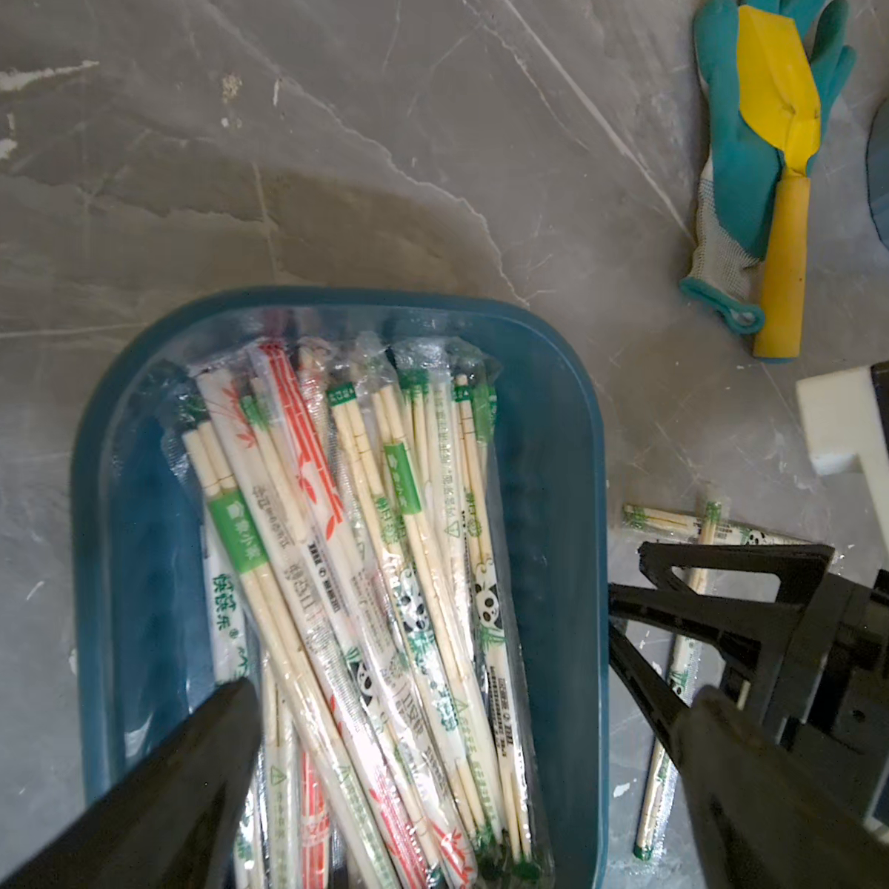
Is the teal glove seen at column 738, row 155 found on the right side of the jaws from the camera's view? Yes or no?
yes
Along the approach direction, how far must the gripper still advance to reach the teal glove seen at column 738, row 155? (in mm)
261 millimeters
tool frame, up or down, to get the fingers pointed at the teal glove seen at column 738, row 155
up
